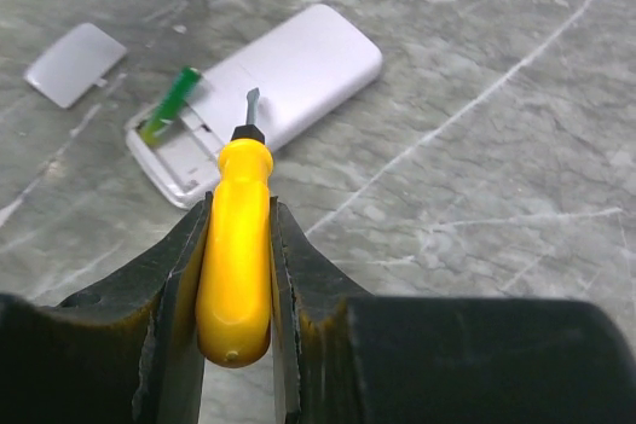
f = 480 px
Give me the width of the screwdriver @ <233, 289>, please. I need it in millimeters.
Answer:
16 millimeters
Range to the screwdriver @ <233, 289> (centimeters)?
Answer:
10.5 centimeters
